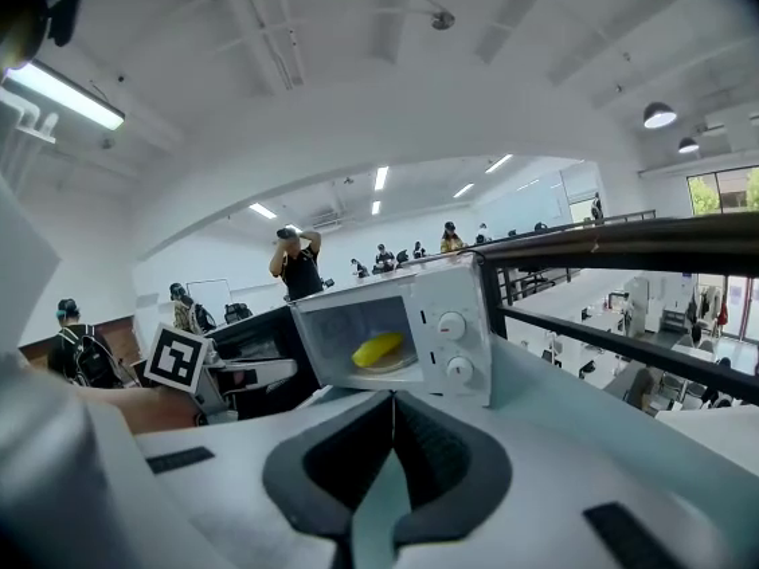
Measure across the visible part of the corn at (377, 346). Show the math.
Real span ≈ 14.4 cm
Endpoints: (353, 362), (400, 332)
Span in the image = sqrt((400 - 353)^2 + (362 - 332)^2) = 56 px
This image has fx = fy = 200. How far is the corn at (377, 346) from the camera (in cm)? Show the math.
Distance = focal length * real span / span in the image = 200 * 14.4 / 56 = 51.4 cm
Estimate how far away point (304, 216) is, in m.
4.805
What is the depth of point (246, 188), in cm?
168.5
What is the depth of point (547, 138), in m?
2.298
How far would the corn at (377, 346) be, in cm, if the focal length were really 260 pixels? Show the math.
Distance = focal length * real span / span in the image = 260 * 14.4 / 56 = 66.9 cm
